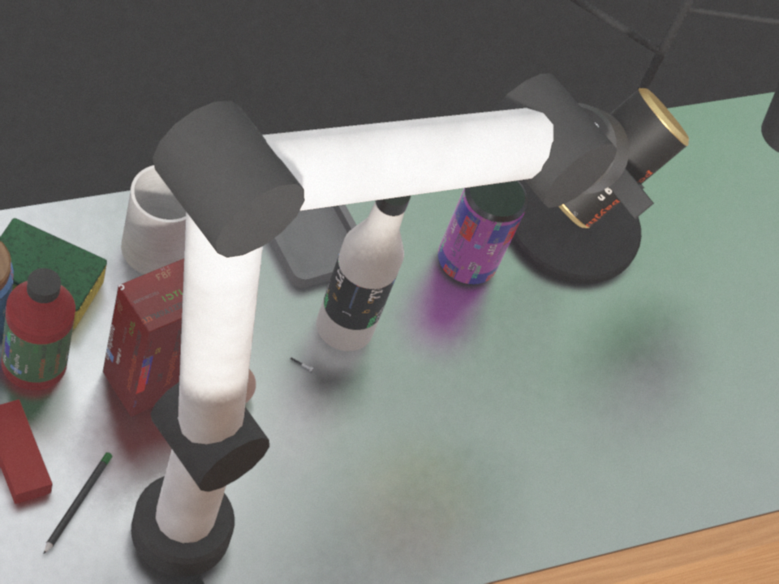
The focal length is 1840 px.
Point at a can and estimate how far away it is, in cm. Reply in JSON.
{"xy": [481, 230], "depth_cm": 186.4}
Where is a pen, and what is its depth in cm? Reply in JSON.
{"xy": [78, 501], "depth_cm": 169.9}
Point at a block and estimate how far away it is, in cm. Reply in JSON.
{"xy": [21, 456], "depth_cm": 170.0}
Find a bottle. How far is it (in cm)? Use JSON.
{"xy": [37, 331], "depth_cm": 168.0}
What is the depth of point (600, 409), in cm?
189.5
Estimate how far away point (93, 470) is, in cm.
172.9
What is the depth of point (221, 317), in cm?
132.8
